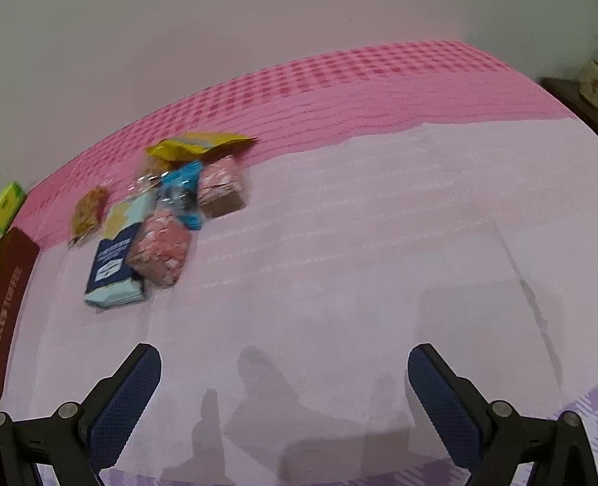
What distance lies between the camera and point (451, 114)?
248mm

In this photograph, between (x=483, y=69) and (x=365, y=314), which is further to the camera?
(x=483, y=69)

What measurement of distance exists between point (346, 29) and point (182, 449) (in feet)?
1.852

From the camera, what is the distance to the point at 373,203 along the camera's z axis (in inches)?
7.80

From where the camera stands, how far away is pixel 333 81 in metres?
0.342

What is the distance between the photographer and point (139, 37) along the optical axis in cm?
35.8

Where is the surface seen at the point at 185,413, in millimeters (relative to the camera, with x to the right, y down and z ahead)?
(-63, 94, 137)

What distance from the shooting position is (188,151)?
0.842ft

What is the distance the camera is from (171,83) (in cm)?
43.9

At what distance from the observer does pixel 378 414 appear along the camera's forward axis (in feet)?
0.388

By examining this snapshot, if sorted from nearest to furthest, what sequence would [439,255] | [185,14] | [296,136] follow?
[439,255] < [296,136] < [185,14]

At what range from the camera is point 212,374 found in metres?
0.149

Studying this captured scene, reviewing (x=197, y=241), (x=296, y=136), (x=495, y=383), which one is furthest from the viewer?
(x=296, y=136)

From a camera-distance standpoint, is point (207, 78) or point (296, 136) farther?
point (207, 78)

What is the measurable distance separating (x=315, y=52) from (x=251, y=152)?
29.4cm

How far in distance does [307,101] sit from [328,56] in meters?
0.178

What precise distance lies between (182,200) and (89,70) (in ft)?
1.420

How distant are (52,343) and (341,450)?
260 millimetres

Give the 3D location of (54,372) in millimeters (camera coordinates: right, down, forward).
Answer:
(-210, 108, 171)

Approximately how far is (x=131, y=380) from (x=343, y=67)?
0.436m

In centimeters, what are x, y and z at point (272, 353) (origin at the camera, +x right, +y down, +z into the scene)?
(-1.4, 5.9, 15.0)

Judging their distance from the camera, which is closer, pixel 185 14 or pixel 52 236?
pixel 52 236

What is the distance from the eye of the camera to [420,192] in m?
0.195
